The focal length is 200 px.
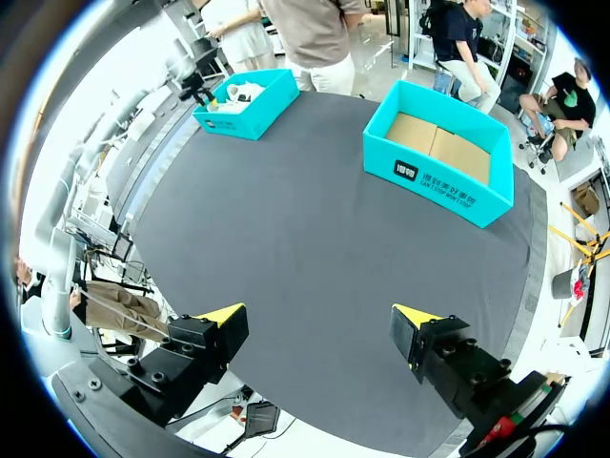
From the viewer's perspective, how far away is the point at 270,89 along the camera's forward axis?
0.550m

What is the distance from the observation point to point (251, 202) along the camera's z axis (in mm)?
556

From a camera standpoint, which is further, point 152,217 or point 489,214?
point 152,217

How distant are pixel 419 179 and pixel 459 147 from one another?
261mm

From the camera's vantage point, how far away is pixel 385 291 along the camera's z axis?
414mm

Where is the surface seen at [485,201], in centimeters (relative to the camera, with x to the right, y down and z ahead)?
(36.1, -7.2, 32.3)

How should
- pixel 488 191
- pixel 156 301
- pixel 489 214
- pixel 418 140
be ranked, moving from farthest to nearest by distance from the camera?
pixel 156 301
pixel 418 140
pixel 489 214
pixel 488 191

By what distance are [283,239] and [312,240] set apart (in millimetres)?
74

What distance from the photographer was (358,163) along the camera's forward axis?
1.719 ft

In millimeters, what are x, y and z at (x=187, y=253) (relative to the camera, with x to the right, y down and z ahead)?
(-440, 61, 557)

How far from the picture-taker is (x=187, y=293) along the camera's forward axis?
513mm

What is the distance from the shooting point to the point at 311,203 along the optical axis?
1.686ft

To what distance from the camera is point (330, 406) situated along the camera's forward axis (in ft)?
1.140

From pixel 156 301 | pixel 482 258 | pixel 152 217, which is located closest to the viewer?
pixel 482 258

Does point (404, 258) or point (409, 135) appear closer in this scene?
point (404, 258)

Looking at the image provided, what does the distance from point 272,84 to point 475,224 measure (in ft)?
2.535

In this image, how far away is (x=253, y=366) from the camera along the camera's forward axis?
0.412 m

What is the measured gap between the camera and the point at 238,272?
497mm

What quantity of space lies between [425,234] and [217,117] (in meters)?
0.788

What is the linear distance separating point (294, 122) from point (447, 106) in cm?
52.1

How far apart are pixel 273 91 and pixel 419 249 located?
692 millimetres

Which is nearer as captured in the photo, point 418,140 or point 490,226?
point 490,226

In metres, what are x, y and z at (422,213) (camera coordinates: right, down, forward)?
(0.253, -0.053, 0.448)
